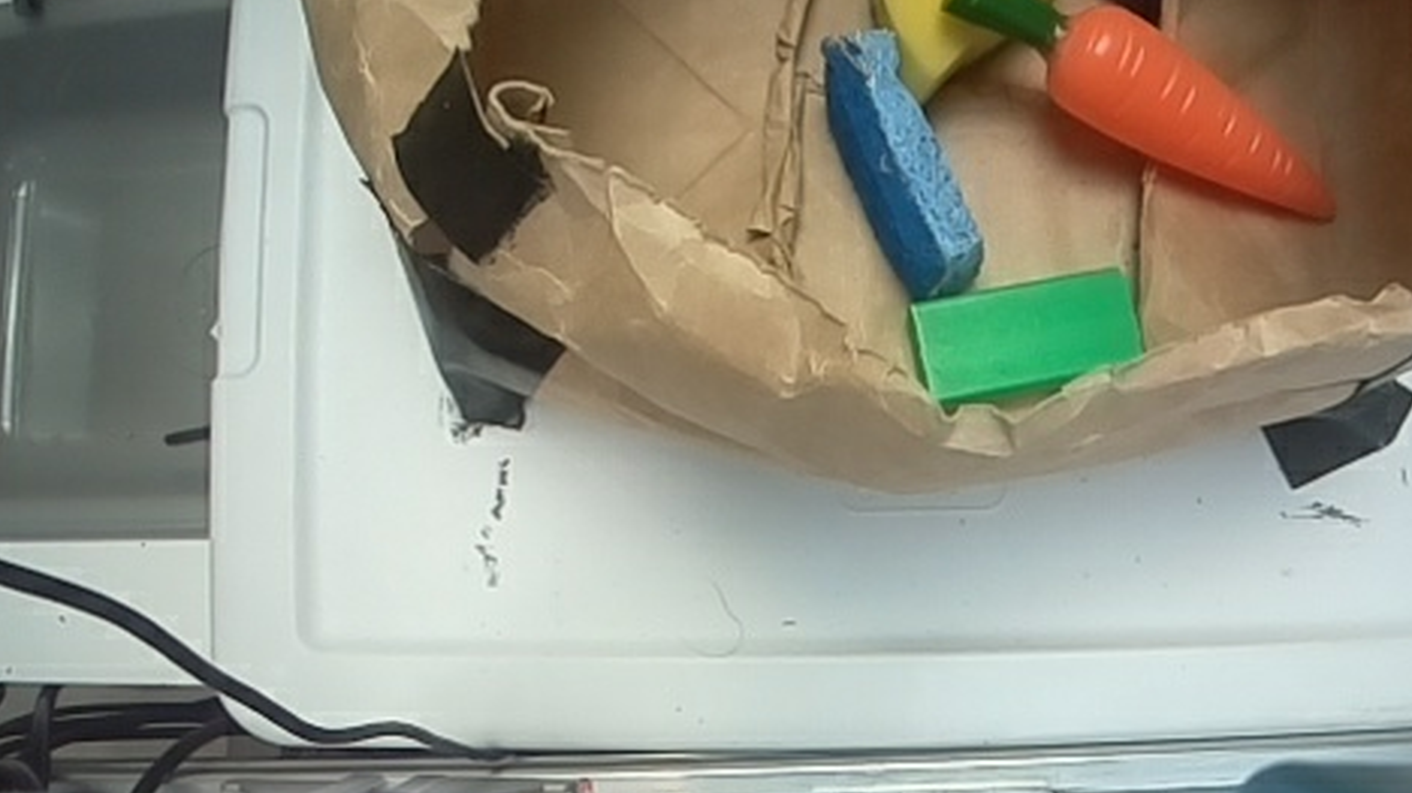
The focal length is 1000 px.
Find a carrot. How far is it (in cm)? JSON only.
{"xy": [1184, 113], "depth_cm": 25.7}
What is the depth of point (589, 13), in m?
0.287
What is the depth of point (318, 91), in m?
0.291
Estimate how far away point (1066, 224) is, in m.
0.282
